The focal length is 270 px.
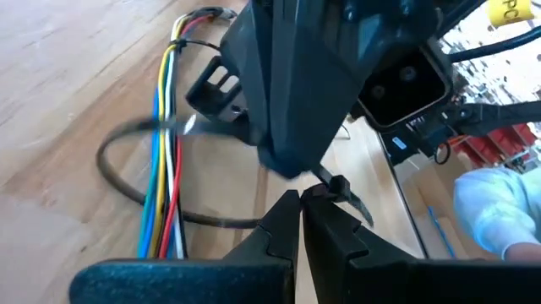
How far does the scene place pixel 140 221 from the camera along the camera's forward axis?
12.3 centimetres

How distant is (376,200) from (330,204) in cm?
25.7

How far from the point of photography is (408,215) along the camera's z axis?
0.36m

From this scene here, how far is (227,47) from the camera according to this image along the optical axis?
128 mm

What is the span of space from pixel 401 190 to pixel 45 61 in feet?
1.36

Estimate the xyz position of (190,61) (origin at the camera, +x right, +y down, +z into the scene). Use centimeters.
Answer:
(-6.8, -7.7, 22.6)

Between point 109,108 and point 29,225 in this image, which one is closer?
point 29,225

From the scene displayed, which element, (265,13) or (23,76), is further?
(23,76)

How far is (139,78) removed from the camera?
0.17 meters

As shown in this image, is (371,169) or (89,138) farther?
(371,169)

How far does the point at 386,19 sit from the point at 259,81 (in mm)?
51

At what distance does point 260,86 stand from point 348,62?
2.7cm

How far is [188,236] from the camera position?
5.31 inches

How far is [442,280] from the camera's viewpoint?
3.4 cm

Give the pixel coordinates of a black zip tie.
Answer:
(110, 176)

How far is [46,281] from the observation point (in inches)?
3.56

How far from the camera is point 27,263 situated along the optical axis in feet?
0.29

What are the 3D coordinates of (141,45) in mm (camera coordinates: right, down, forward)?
(-94, -78, 195)
